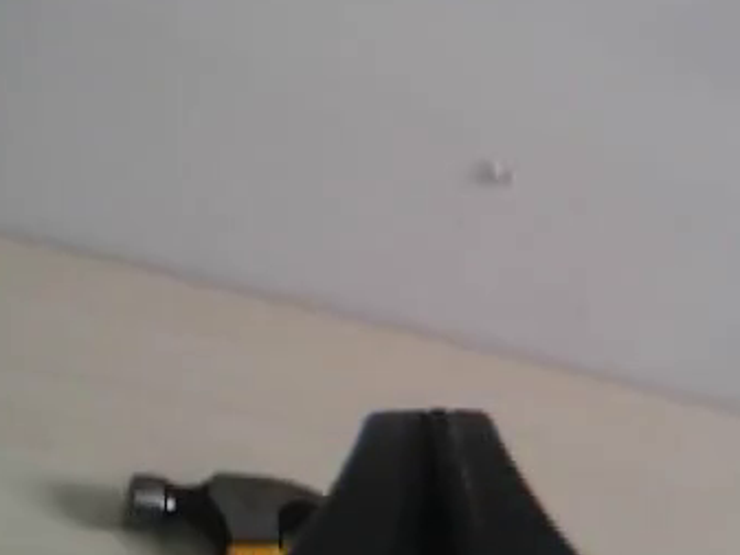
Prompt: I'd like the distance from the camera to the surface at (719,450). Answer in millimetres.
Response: It's roughly 656 millimetres from the lens.

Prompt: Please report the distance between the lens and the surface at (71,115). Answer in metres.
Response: 0.577 metres or so.

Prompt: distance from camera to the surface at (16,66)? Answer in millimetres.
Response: It's 560 millimetres away.

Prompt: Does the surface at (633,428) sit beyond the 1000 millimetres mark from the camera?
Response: no

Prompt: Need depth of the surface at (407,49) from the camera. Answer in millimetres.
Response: It's about 546 millimetres away.

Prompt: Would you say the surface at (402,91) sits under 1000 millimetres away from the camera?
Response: yes

